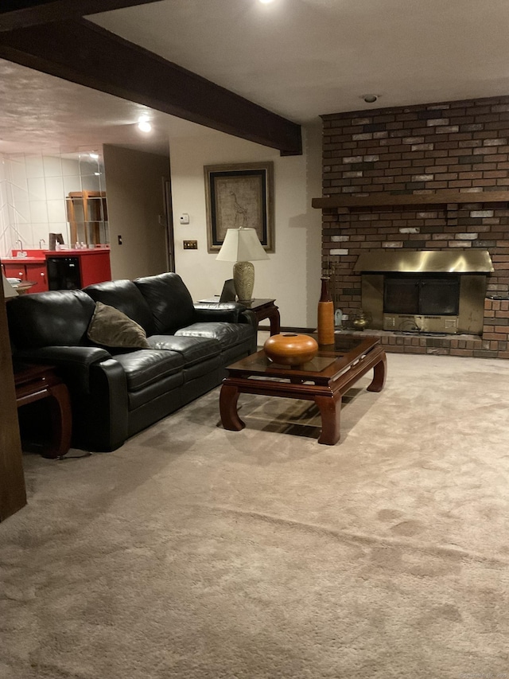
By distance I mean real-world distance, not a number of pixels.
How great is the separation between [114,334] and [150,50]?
1.87m

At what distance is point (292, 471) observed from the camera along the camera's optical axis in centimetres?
293

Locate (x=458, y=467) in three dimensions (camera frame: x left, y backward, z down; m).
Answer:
(-1.06, -2.96, 0.67)

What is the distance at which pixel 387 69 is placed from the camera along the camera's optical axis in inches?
169

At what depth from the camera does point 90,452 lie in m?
3.23

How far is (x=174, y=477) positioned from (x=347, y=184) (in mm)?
4148

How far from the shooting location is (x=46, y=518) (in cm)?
250

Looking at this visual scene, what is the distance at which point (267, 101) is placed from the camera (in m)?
5.24

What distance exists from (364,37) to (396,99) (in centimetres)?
189

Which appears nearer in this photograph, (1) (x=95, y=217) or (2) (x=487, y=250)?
(2) (x=487, y=250)

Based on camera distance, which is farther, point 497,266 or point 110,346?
point 497,266

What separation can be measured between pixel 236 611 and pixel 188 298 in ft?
11.3

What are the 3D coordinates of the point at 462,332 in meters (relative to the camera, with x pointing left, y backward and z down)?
(-2.12, -5.78, -0.07)

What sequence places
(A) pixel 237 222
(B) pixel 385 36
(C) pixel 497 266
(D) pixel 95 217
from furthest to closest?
(D) pixel 95 217
(A) pixel 237 222
(C) pixel 497 266
(B) pixel 385 36

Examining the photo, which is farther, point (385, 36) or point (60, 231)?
point (60, 231)

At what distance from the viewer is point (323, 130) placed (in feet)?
19.9

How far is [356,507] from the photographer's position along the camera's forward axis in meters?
2.54

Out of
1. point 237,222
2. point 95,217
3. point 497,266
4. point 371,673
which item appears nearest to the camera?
point 371,673

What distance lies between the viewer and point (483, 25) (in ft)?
11.1

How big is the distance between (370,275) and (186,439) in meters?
3.35

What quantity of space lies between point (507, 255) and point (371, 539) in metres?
4.16

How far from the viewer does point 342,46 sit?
3715mm

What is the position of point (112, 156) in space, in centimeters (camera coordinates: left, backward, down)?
(201, -803, -259)
